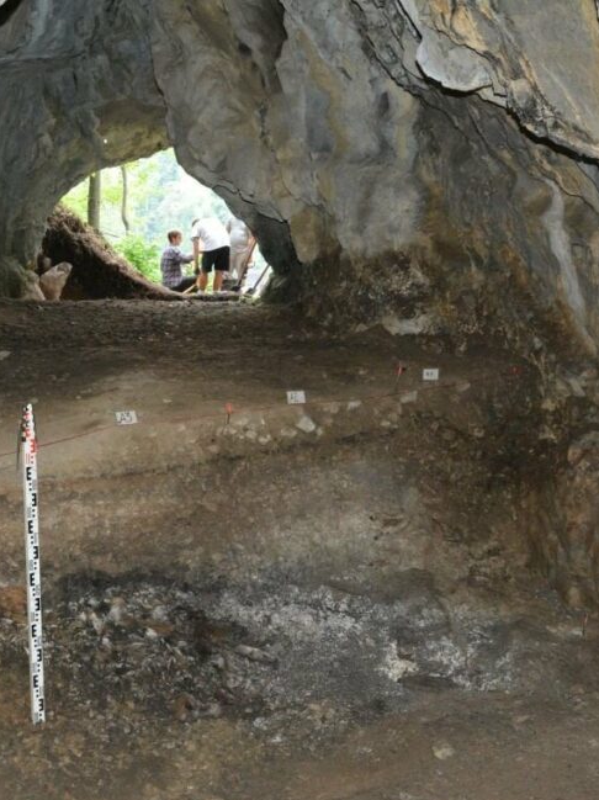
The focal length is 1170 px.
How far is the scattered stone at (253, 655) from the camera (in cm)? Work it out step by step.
Edges: (235, 648), (277, 661)
Physical size ≈ 26.9 cm
Apparent size = √((277 - 235)² + (661 - 648)²) = 44 px
Distance from the camera = focal length · physical size / apparent size = 1170 · 26.9 / 44 = 715.3 cm
